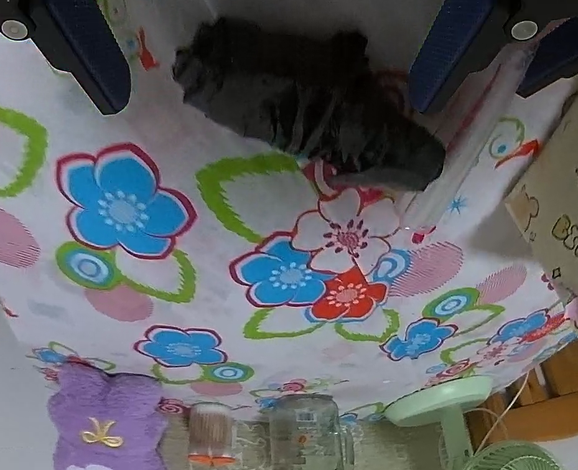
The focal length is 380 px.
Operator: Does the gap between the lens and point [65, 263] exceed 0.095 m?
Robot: Yes
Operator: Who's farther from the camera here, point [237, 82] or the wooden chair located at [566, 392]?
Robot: The wooden chair located at [566, 392]
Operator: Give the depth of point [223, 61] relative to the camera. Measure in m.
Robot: 0.115 m
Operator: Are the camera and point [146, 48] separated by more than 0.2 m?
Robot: No
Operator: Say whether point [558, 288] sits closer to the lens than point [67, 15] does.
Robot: No
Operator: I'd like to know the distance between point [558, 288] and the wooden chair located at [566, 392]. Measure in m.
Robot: 0.846 m
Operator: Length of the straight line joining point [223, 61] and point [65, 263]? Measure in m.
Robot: 0.191 m
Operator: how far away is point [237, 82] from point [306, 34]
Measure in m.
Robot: 0.041 m
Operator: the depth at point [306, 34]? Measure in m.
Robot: 0.135 m
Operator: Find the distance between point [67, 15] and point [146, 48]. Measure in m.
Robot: 0.073 m
